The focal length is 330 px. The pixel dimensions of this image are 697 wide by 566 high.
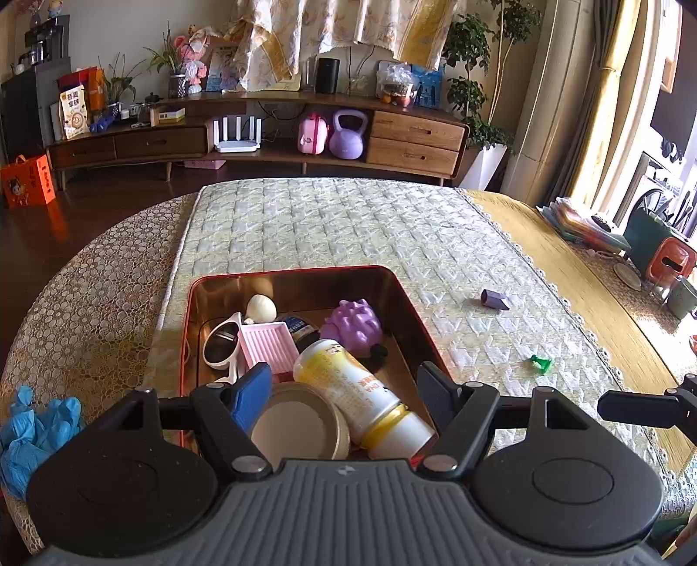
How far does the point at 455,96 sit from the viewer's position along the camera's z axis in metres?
1.566

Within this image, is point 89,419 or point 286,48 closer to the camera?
point 89,419

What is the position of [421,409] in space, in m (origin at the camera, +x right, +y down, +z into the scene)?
(0.065, 0.101, 0.261)

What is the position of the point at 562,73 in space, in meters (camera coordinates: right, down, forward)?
(1.179, -1.178, 1.172)

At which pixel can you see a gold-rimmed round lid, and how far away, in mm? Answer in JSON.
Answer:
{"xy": [296, 427], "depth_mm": 192}

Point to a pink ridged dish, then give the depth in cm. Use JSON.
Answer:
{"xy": [266, 344], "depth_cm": 25.3}

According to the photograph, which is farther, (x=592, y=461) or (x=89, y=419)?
(x=89, y=419)

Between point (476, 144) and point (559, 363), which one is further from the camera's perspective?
point (476, 144)

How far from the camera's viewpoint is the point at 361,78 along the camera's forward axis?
63.08 inches

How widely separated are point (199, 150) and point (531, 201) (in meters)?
1.915

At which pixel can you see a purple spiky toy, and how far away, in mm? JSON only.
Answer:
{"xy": [355, 325], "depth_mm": 261}

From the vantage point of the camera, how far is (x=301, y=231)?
0.450 meters

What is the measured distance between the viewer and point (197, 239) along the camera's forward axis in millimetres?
404

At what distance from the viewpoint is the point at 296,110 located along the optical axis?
1.685 m

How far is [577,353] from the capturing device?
333mm

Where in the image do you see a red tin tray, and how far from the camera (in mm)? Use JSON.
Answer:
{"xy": [410, 305], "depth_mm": 270}

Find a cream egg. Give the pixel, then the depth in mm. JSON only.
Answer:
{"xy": [260, 307], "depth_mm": 280}

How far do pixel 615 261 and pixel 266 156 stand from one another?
157.8 cm

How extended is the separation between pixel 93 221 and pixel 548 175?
2490 mm

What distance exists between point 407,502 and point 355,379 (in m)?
0.170

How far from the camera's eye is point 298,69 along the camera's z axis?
1429 mm

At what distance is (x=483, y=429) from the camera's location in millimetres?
73

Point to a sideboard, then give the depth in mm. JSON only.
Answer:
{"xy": [262, 135], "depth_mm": 1701}
